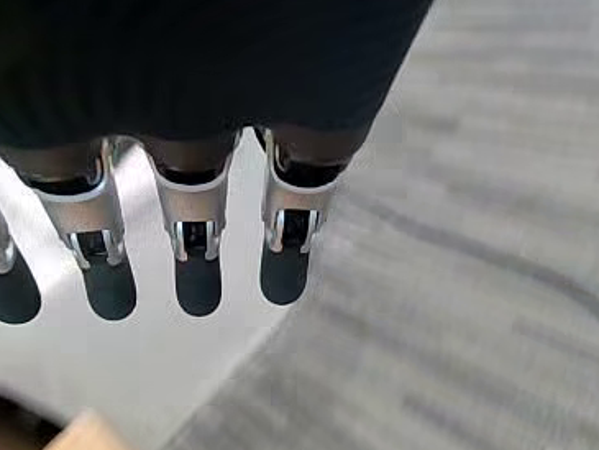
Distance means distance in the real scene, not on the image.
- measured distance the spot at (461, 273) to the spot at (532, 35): 564 millimeters
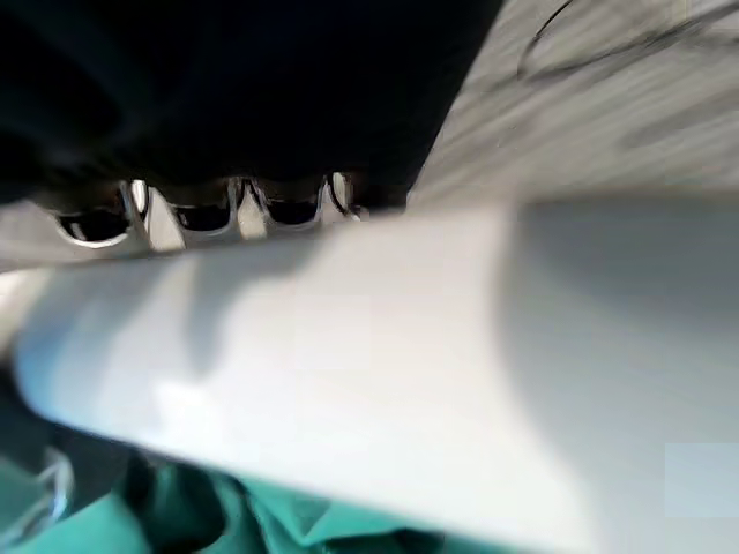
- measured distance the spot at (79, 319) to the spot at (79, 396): 21 millimeters
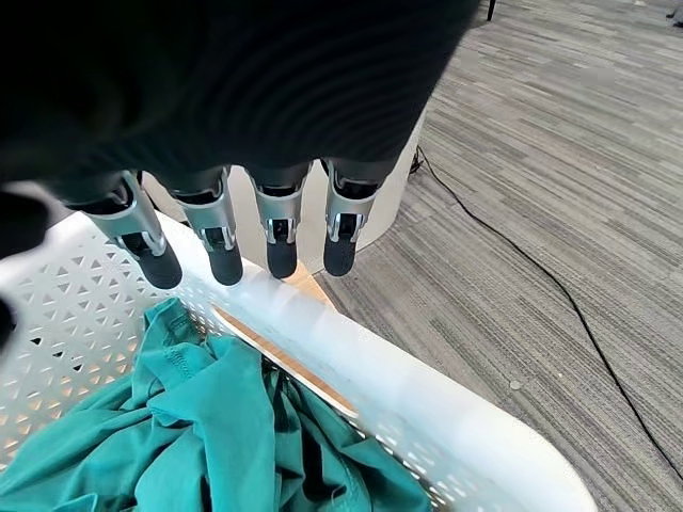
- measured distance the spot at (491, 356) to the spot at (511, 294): 153 millimeters
